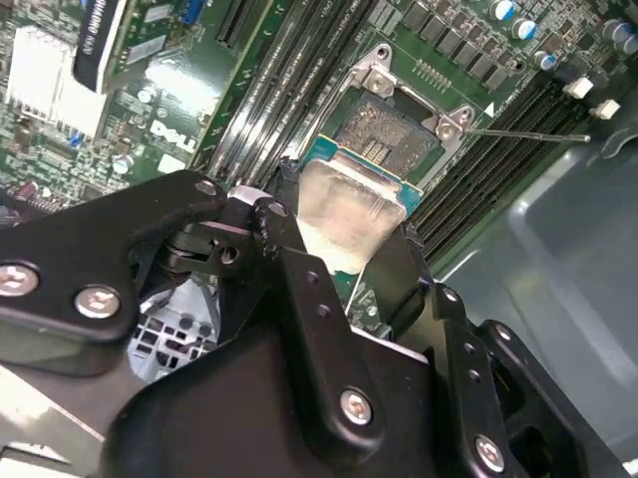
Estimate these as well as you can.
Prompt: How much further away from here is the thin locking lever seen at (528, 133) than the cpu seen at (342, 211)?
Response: Approximately 2.6 in.

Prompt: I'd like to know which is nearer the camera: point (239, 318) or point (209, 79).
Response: It looks like point (239, 318) is nearer.

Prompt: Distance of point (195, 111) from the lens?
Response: Looks like 8.4 in.

